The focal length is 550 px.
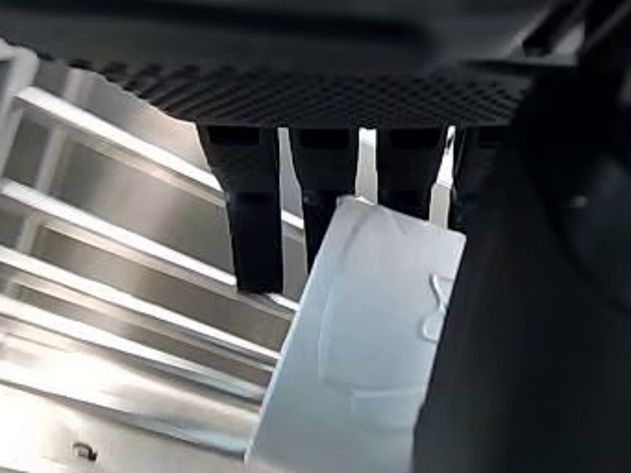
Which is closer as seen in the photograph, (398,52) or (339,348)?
(398,52)

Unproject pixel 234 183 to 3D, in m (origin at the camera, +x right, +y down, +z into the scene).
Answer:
(-0.020, -0.013, 0.145)

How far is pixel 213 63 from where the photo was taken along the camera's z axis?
65mm

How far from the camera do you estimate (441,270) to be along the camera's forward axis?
0.111 metres

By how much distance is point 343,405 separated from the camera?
99 mm

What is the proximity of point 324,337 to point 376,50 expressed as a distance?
0.061m

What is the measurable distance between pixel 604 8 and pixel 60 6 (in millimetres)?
48

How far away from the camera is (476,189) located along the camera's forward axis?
0.125 m

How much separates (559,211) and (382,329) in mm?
61

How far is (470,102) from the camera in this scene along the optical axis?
7.5 centimetres

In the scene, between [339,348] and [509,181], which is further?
[339,348]

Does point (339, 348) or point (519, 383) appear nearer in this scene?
point (519, 383)

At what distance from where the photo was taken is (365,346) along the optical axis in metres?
0.101

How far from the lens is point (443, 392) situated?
6.1cm

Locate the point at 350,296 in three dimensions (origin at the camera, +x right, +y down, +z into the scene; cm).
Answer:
(0.7, 1.2, 10.5)

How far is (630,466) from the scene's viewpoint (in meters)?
0.046

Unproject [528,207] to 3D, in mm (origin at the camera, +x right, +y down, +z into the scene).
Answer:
(19, -3, 48)

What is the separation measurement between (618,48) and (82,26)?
0.050 meters

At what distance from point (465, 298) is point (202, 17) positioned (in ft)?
0.121

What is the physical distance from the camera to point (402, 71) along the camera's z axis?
5.8cm
